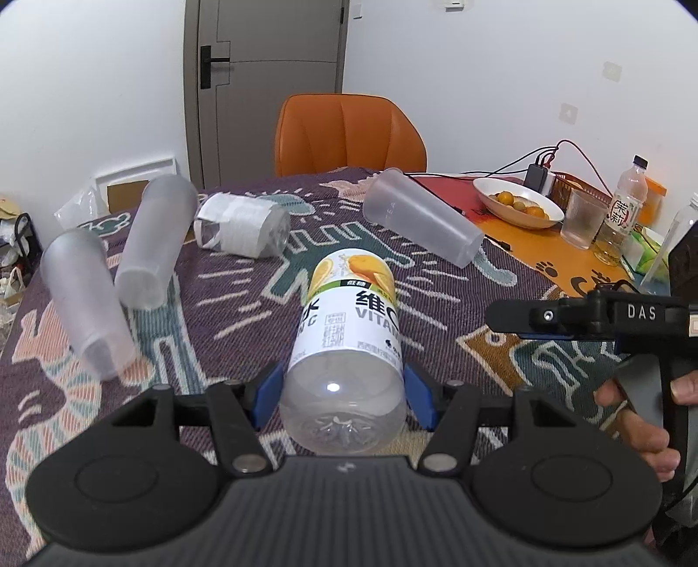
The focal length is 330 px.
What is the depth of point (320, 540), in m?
0.040
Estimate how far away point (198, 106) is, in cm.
131.5
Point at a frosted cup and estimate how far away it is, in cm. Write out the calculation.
Position in the image: (421, 217)
Edge pixels: (367, 187), (481, 245)
Size in pixels = √((481 − 367)² + (245 − 187)²) = 128 px
Real size ≈ 16.3 cm
Depth = focal length × real size / size in pixels = 330 × 16.3 / 128 = 42.0 cm
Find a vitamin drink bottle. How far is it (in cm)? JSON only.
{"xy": [346, 331], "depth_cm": 14.6}
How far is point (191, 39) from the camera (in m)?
1.077
